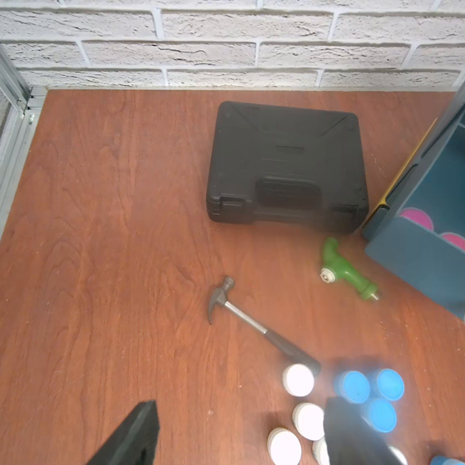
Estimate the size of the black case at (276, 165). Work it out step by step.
Real size: about 22.7 cm
Edge pixels: (211, 160), (364, 174)
Apparent size = sqrt((364 - 211)^2 + (174 - 160)^2) = 154 px
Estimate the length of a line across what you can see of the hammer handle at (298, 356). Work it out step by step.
Real size: about 8.3 cm
Edge pixels: (265, 332), (319, 371)
Apparent size = sqrt((319 - 265)^2 + (371 - 332)^2) = 67 px
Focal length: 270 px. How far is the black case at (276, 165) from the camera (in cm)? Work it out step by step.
Depth = focal length * real size / apparent size = 270 * 22.7 / 154 = 39.8 cm
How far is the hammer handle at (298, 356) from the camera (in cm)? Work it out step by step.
Depth = focal length * real size / apparent size = 270 * 8.3 / 67 = 33.4 cm
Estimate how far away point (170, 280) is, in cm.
40.3
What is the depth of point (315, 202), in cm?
40.7
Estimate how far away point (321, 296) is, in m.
0.399
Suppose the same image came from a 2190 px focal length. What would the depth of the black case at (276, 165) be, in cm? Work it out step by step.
Depth = focal length * real size / apparent size = 2190 * 22.7 / 154 = 322.8 cm
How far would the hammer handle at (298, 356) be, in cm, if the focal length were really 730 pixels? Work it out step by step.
Depth = focal length * real size / apparent size = 730 * 8.3 / 67 = 90.4 cm
